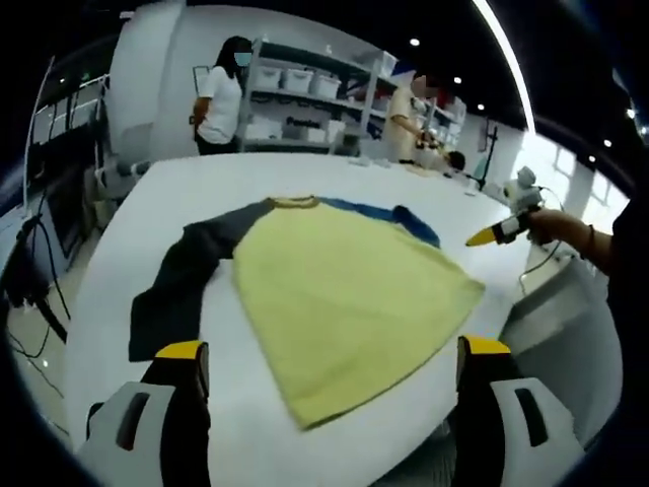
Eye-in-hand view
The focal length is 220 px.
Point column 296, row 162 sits 91.2 centimetres from the camera.
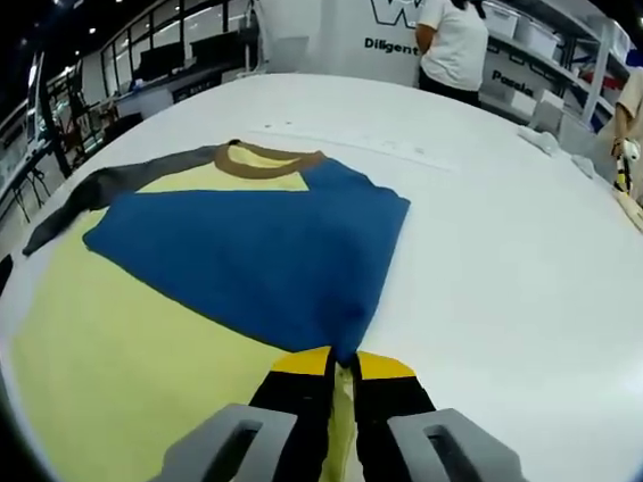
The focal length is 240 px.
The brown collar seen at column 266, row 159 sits 25.0 centimetres from the camera.
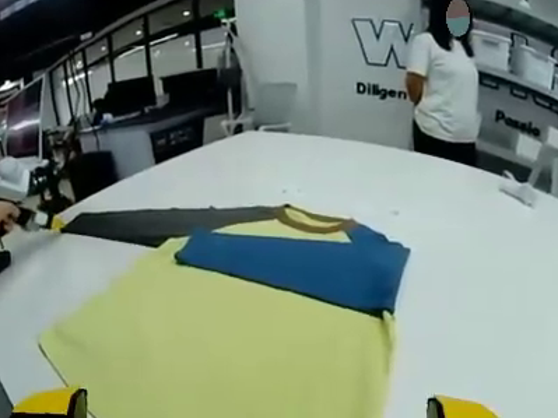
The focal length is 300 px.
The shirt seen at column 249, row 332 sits 27.8 centimetres from the camera.
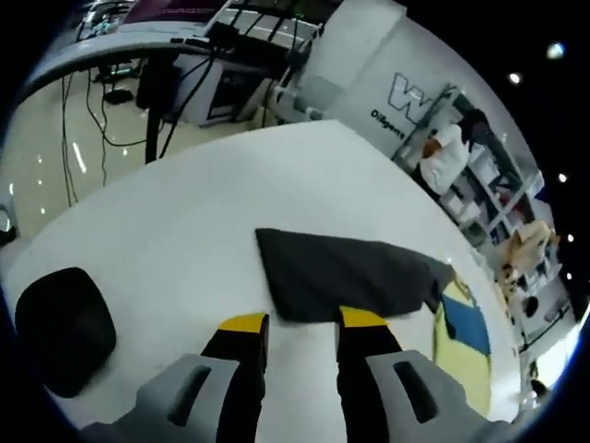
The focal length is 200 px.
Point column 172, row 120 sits 151.5 centimetres from the camera.
